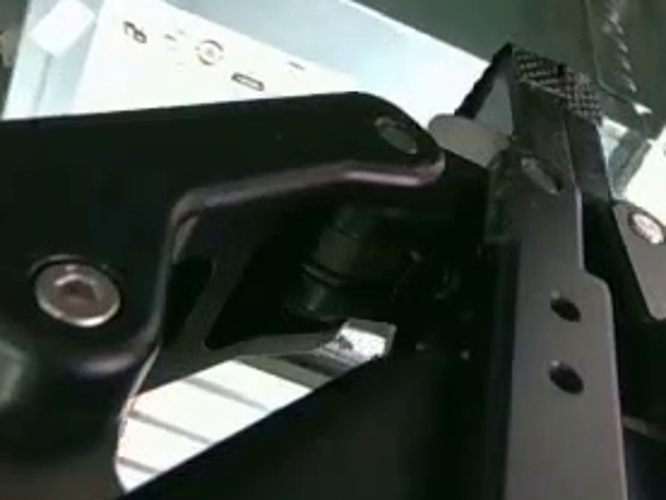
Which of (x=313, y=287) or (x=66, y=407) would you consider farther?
(x=313, y=287)

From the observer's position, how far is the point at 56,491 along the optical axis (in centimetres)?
7.5

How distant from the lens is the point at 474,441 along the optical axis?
79 millimetres

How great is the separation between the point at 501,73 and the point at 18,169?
3.60 inches

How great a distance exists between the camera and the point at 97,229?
85 mm

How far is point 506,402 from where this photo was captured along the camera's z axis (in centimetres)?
7.9

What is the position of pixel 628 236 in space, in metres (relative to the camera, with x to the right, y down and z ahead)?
(0.039, -0.002, 0.121)

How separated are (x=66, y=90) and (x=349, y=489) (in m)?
0.177

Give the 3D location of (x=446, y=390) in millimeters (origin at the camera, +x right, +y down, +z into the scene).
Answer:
(11, 13, 91)

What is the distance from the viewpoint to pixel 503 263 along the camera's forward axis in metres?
0.099

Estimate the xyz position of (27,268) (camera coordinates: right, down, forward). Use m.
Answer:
(-0.023, 0.001, 0.078)

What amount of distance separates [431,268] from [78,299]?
0.167ft

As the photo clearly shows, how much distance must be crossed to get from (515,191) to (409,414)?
0.038 metres

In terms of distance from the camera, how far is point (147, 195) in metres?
0.090

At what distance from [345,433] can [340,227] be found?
1.28 inches

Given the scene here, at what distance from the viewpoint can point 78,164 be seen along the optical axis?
3.57 inches

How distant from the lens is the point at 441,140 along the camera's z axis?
131 millimetres

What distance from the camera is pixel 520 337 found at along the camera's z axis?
8.7 cm
